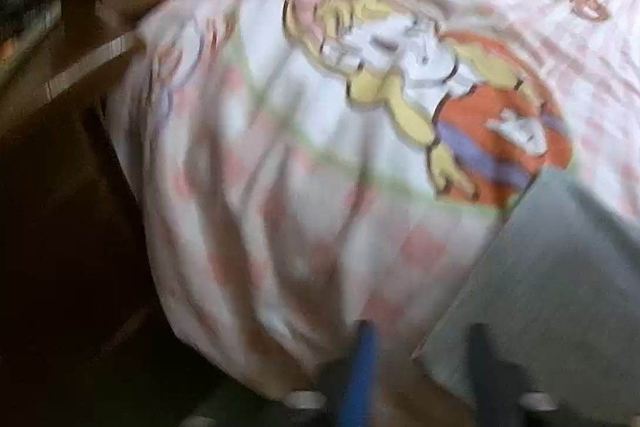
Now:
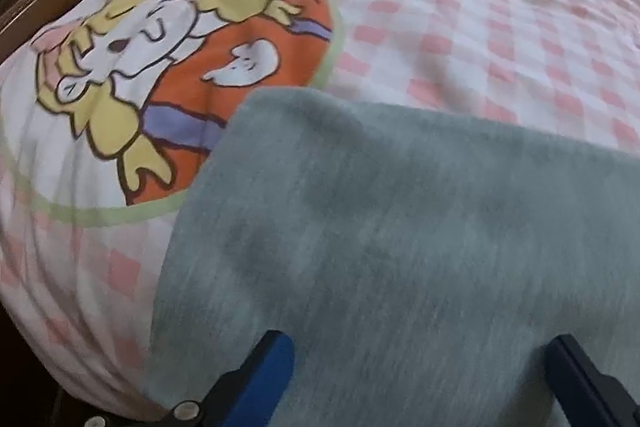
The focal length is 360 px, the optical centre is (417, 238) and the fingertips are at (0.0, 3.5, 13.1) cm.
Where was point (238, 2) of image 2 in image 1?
[490, 67]
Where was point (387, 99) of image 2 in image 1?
[612, 206]
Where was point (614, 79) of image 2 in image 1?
out of view
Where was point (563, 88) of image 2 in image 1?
out of view
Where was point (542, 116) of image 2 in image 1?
out of view
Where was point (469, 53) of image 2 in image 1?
out of view
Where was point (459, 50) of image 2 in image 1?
out of view
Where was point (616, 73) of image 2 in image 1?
out of view
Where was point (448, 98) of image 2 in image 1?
out of view
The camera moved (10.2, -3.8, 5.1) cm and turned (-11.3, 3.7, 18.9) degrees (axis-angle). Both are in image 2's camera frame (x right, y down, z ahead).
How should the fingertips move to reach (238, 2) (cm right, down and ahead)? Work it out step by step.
Same point in image 1: (490, 67)
Lens distortion: too large to triangulate
Depth by eye ~ 17.3 cm
Right of the camera ~ -11.4 cm
Down from the camera ~ -15.1 cm
Offset = (right, down, depth) - fingertips = (-11.4, -15.1, 17.3) - (0.0, 3.5, 13.1) = (-11.4, -18.6, 4.2) cm
Would closing now pinch that exact spot? no
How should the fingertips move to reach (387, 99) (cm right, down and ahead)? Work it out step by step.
Same point in image 1: (612, 206)
Lens distortion: too large to triangulate
Depth by eye ~ 14.7 cm
Right of the camera ~ -1.3 cm
Down from the camera ~ -6.0 cm
Offset = (right, down, depth) - fingertips = (-1.3, -6.0, 14.7) - (0.0, 3.5, 13.1) = (-1.3, -9.5, 1.6) cm
Would closing now pinch that exact spot? no
